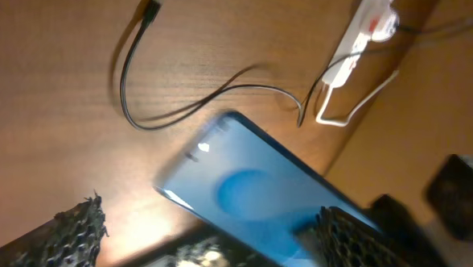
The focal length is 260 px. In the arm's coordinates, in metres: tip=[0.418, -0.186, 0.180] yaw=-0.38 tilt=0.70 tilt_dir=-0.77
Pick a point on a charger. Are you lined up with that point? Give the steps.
Charger: at (150, 13)
Spot straight below the gripper: (72, 45)
Offset right in the image ~ 0.070 m
Offset up in the image ~ 0.014 m
Image right, in the arm's axes = (cos(yaw), sin(yaw)) = (cos(-0.38), sin(-0.38)) = (0.929, -0.371)
Image up, in the arm's axes = (-sin(yaw), cos(yaw)) = (0.371, 0.929)
Move = offset right * image right + offset up * image up = 0.070 * (0.929, -0.371) + 0.014 * (0.371, 0.929) = (0.070, -0.013) m
New position = tip + move = (0.418, -0.186) + (0.070, -0.013) = (0.488, -0.199) m
Length of the move = sqrt(0.070**2 + (-0.013)**2) = 0.071 m
Lined up (within 0.02 m)? 0.071 >= 0.02, so no
